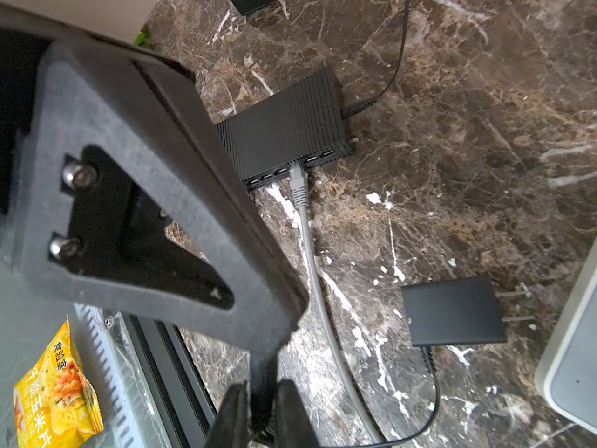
To bring the adapter at <452, 313> toward the black switch at <286, 124>, should the gripper drag it rightward in the image? Format: JSON
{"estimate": "no"}

To reach the black switch at <286, 124> starting at the adapter at <452, 313>, which would be the wrong way to move in the image, left or right? Format: JSON
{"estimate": "right"}

If both were identical tools, which would look smaller to this wrist camera, the adapter at <452, 313> or the black switch at <286, 124>? Format: JSON
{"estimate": "the black switch"}

Calling sorted(objects, key=lambda o: o.y) on pixel coordinates with y pointing down, which is first, the grey plug at <297, 181> or the adapter at <452, 313>? Format: JSON
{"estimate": "the grey plug"}

